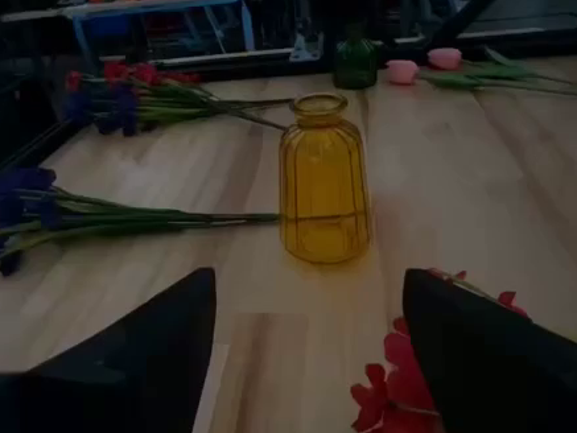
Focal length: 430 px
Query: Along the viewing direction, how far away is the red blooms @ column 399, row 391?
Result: Depth: 0.217 m.
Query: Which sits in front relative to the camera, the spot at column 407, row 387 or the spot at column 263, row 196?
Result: The spot at column 407, row 387 is in front.
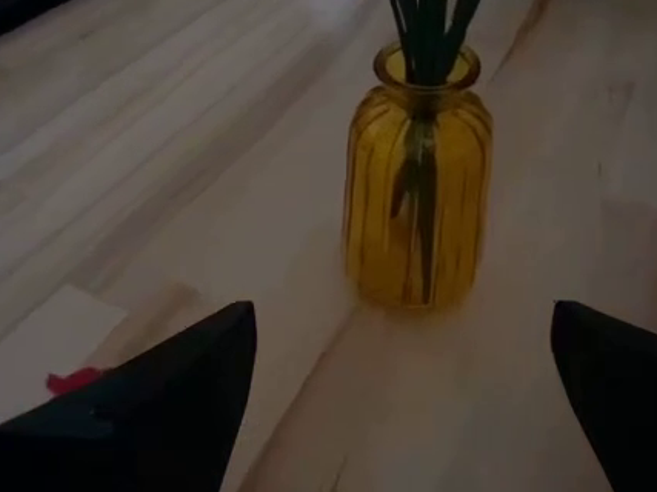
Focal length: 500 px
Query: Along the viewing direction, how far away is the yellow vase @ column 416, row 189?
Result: Depth: 0.190 m.
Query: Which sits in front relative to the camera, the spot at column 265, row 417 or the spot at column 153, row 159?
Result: The spot at column 265, row 417 is in front.
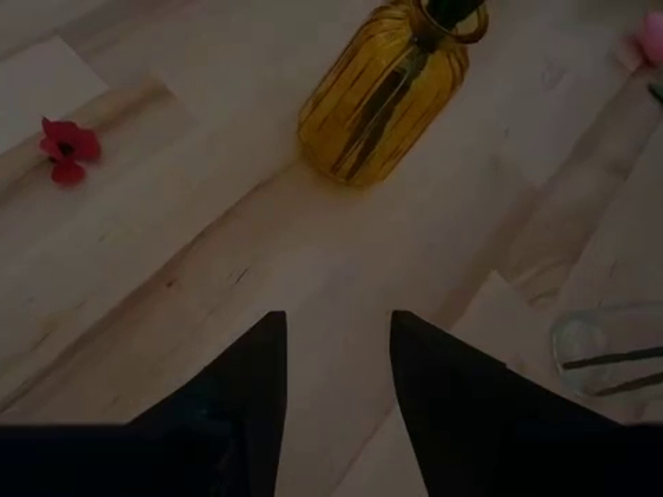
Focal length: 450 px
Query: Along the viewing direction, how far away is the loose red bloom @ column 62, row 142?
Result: Depth: 0.216 m.
